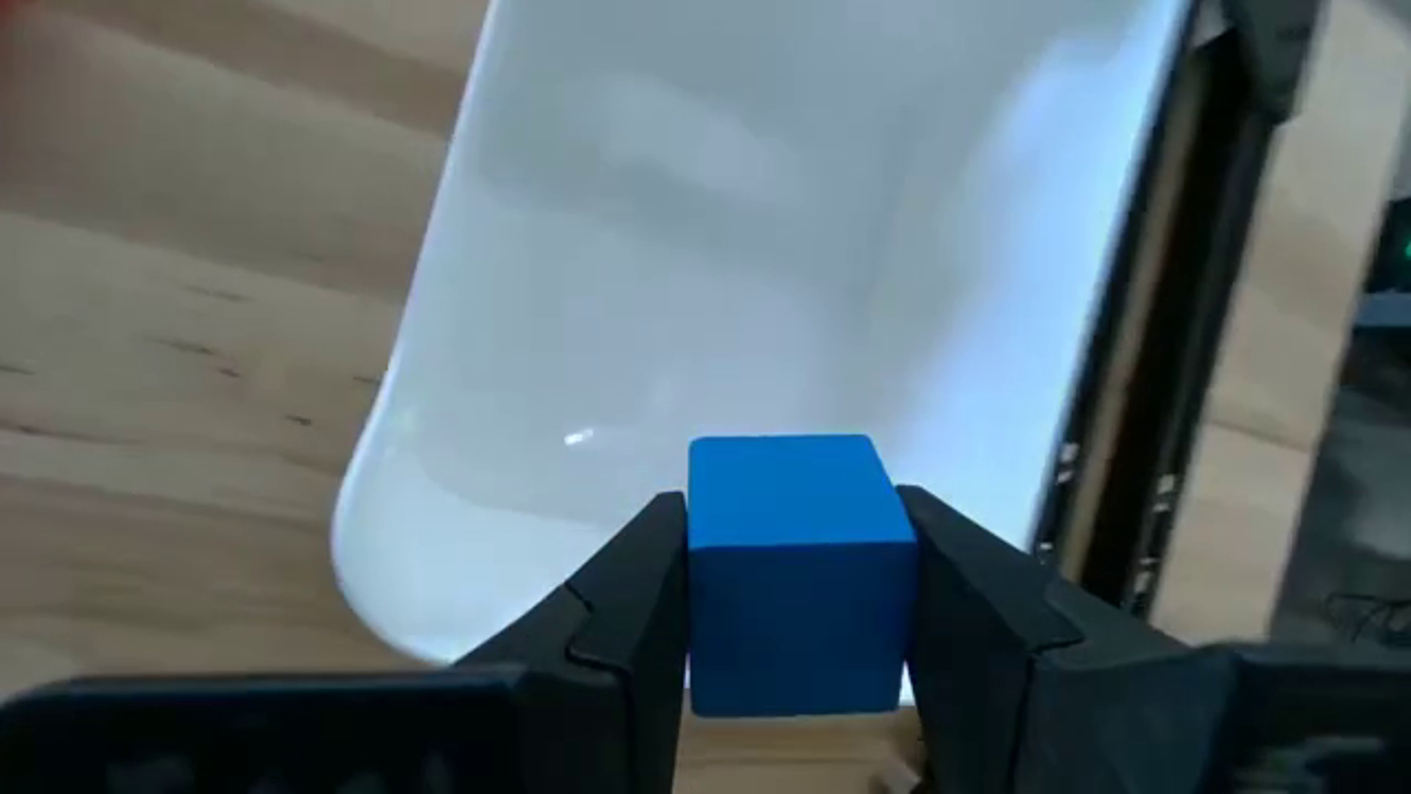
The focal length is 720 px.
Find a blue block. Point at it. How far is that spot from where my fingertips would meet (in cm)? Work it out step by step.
Where the fingertips would meet: pixel (789, 521), depth ≈ 10.9 cm
Blue block: pixel (801, 539), depth ≈ 8.9 cm
Ahead = object depth - fingertip depth = 8.9 - 10.9 = -2.0 cm
Right of the fingertips ≈ 0.0 cm
Down from the fingertips ≈ -0.1 cm
Total distance = √(ahead² + right² + down²) = √((-2.0)² + 0.0² + (-0.1)²) = 2.0 cm
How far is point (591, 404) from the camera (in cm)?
20.3
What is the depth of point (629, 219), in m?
0.200
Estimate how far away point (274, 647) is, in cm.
18.3
